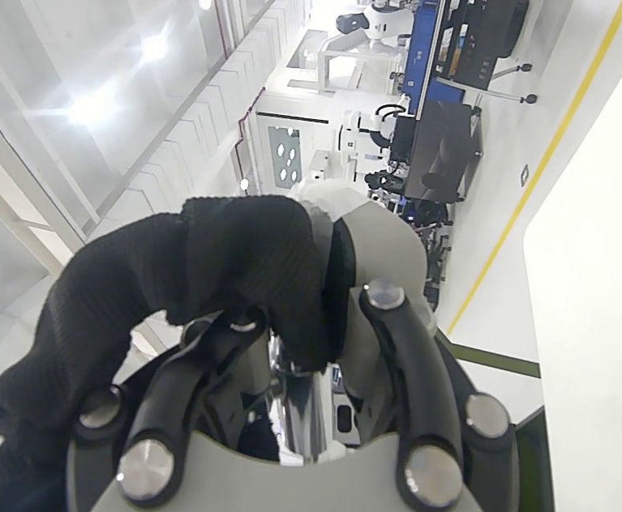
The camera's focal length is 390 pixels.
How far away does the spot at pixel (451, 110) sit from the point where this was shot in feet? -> I'd say 11 feet.
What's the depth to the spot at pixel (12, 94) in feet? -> It's 9 feet away.
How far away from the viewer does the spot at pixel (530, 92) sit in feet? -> 9 feet, roughly.
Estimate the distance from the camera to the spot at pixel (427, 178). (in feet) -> Roughly 12 feet.
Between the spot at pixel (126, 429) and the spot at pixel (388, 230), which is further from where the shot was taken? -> The spot at pixel (388, 230) is deeper.
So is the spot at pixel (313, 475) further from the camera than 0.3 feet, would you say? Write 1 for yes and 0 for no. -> 0
